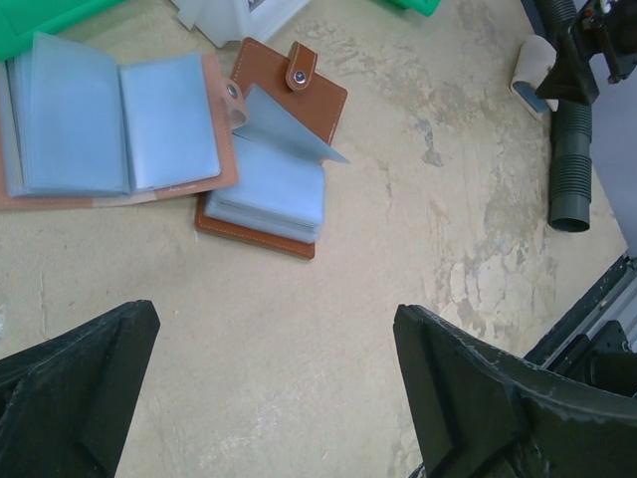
| point (559,142) z-depth | 613 millimeters |
| shallower of point (128,238) and point (295,190) | point (128,238) |
| depth of point (103,154) | 272 millimeters |
| point (358,25) distance from viewpoint | 465 millimeters |
| measured depth of point (334,324) | 364 millimeters |
| point (358,25)–point (128,238) distance | 338 millimeters |
